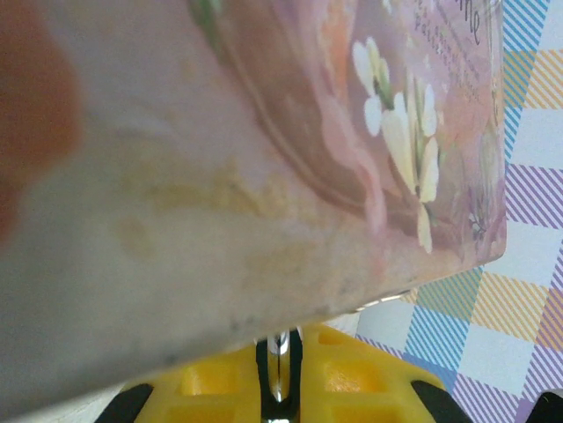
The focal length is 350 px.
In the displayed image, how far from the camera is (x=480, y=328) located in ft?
1.822

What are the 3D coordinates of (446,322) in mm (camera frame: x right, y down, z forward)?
(288, 185, 580)

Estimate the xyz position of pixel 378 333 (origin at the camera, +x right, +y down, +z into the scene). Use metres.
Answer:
(0.189, 0.223, 0.635)

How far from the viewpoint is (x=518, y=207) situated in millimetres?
535

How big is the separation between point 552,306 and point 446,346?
166 mm

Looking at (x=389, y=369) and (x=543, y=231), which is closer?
(x=389, y=369)

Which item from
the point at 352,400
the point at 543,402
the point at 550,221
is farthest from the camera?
the point at 550,221

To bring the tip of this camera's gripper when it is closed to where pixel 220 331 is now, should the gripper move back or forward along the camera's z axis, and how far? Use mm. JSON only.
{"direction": "back", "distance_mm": 37}

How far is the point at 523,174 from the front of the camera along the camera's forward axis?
0.533 m

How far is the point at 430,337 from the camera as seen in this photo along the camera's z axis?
591mm

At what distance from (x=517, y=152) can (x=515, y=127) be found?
41mm

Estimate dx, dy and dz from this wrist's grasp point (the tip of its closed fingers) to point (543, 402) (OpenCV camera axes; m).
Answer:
(0.155, 0.075, 0.108)

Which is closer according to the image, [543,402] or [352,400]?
[352,400]

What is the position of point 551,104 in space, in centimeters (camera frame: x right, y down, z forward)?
(41.7, -16.4, 51.8)

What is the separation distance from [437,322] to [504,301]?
0.351 feet

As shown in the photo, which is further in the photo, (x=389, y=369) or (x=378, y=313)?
(x=378, y=313)

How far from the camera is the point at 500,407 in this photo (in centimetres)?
53.8

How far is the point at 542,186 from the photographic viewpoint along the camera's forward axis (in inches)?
20.50

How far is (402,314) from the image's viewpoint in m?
0.616

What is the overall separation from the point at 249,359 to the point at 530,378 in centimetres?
63.6

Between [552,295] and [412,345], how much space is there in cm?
22.5

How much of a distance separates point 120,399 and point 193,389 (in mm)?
15

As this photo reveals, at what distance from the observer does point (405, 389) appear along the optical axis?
6.0 centimetres

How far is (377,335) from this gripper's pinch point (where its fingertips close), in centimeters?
60.5

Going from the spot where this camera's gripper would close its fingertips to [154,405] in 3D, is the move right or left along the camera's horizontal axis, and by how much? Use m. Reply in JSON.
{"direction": "left", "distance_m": 0.022}

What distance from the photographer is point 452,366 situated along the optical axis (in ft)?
1.882

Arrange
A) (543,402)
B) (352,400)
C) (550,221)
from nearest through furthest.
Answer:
1. (352,400)
2. (543,402)
3. (550,221)
